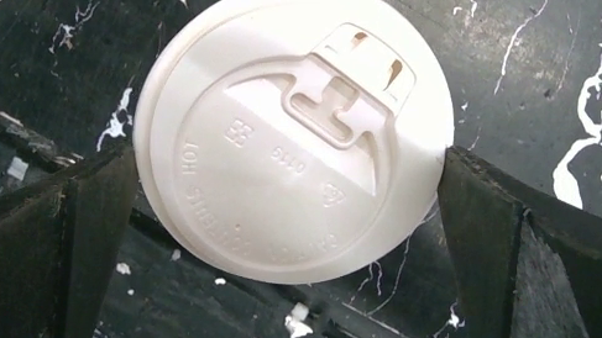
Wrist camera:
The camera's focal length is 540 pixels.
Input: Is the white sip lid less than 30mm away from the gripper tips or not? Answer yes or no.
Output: Yes
